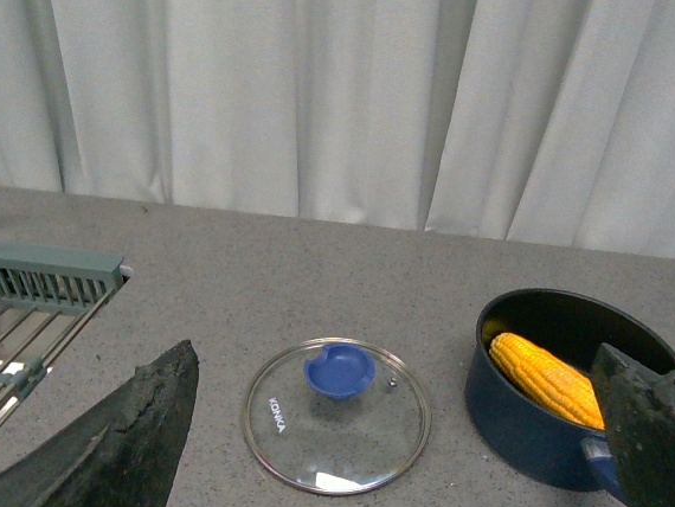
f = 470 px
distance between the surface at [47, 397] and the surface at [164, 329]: 0.123 m
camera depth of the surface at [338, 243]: 0.683 m
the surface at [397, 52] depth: 0.595 m
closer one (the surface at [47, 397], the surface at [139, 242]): the surface at [47, 397]
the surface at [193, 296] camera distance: 0.563 m
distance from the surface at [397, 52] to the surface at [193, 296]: 0.390 m
